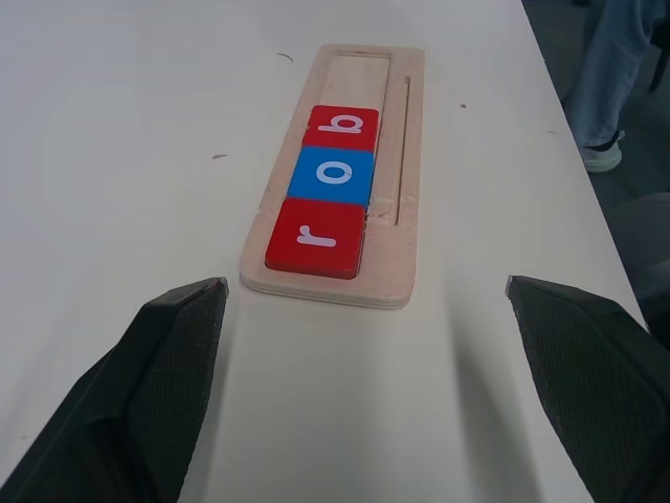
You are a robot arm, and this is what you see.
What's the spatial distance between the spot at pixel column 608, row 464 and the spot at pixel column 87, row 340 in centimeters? 13 cm
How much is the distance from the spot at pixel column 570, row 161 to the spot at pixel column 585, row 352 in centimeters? 12 cm
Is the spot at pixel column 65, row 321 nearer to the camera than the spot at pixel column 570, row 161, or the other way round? the spot at pixel column 65, row 321
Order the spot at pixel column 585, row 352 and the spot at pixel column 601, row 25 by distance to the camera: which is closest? the spot at pixel column 585, row 352
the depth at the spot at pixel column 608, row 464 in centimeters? 7 cm
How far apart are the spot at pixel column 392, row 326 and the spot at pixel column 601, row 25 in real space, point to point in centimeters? 117 cm
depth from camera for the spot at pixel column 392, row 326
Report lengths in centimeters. 12 cm
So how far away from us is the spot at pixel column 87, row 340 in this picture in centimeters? 12 cm
